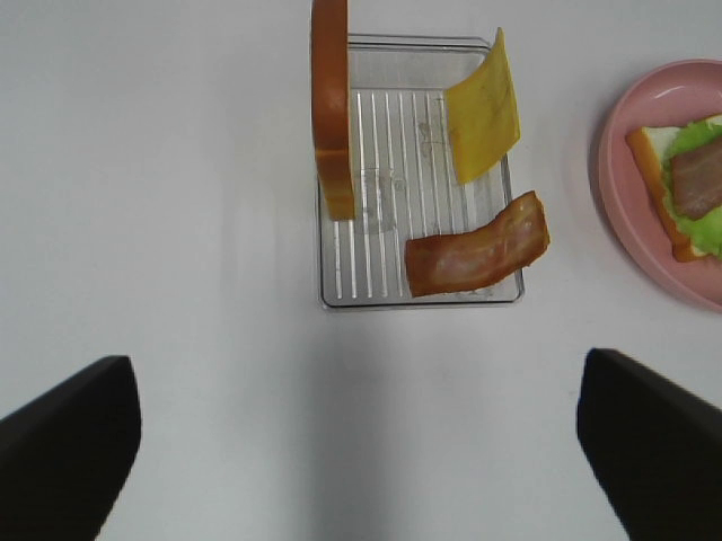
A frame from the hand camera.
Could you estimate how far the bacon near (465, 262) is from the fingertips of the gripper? about 295 mm
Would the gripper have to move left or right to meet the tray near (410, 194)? right
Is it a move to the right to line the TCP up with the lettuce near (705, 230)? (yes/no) yes
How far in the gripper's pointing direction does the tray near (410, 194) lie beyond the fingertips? about 306 mm
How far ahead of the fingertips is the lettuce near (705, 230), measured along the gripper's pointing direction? about 287 mm
